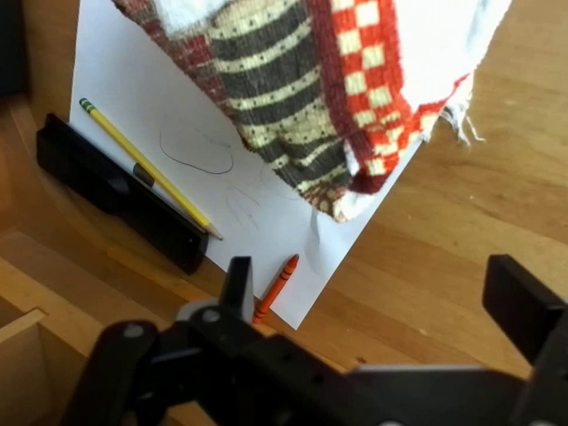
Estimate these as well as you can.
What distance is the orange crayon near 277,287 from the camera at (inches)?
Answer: Its depth is about 13.8 inches.
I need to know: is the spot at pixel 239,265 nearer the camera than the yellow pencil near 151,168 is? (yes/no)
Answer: yes
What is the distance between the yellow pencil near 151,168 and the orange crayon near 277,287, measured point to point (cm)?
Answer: About 15.1 centimetres.
